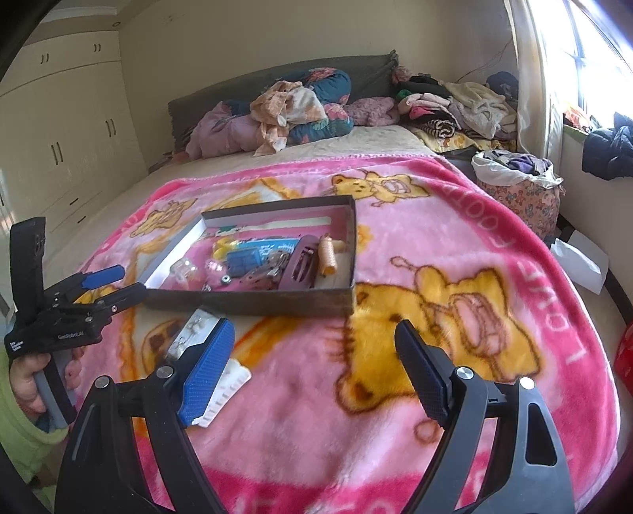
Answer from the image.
Question: What depth does the camera see point 405,293 at? Report lengths in cm. Roughly is fine.
Answer: I'd estimate 25 centimetres.

Question: Distance of point 347,306 from camera < 50 centimetres? Reply YES or NO.
Answer: YES

Question: Estimate depth: point 406,154. Report lengths in cm. Roughly is fine.
Answer: About 71 centimetres.

Question: the depth at point 152,274? Report lengths in cm. Roughly is fine.
Answer: I'd estimate 32 centimetres.

Question: What distance separates point 210,412 from the camera? Report lengths in cm. Roughly is fine.
Answer: 17 centimetres or so.

Question: For this photo, is point 431,427 or point 272,132 closer to the camera?
Answer: Point 431,427.

